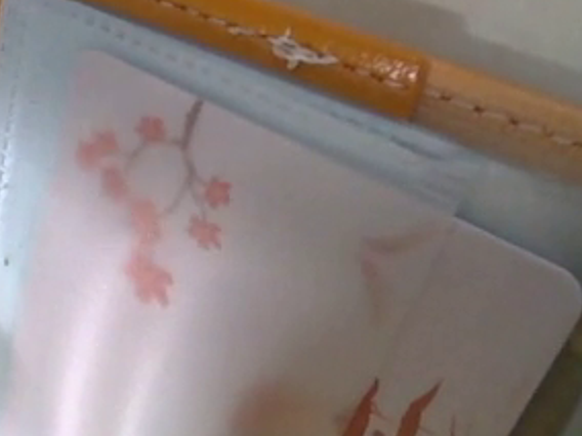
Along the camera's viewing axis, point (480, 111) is 7 centimeters out.
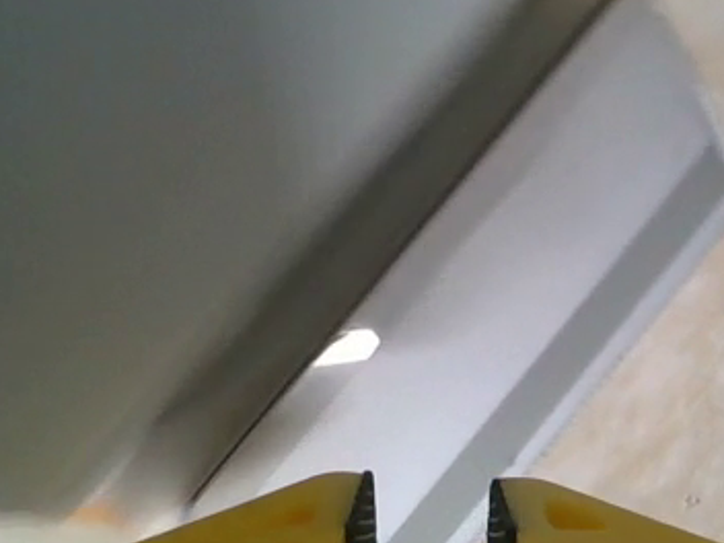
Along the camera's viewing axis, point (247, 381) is 11 centimeters out.
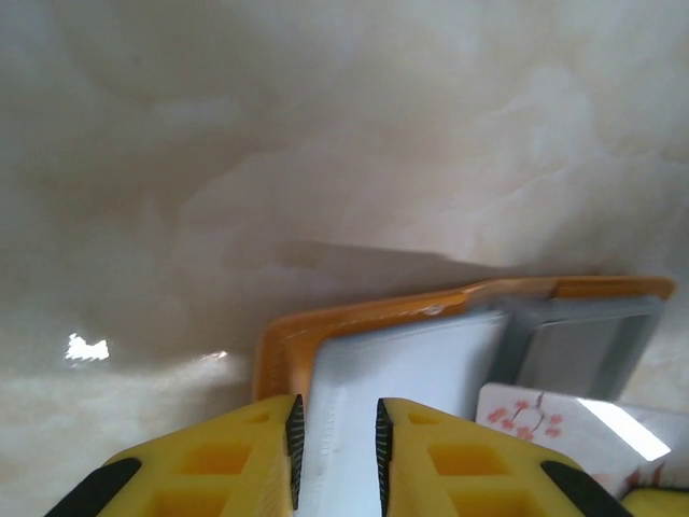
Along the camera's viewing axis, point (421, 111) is 10 centimeters out.
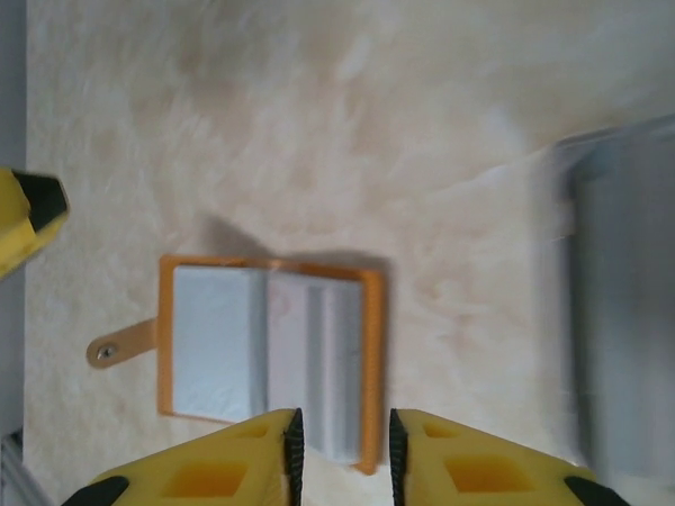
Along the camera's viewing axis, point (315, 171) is 25 centimeters out.
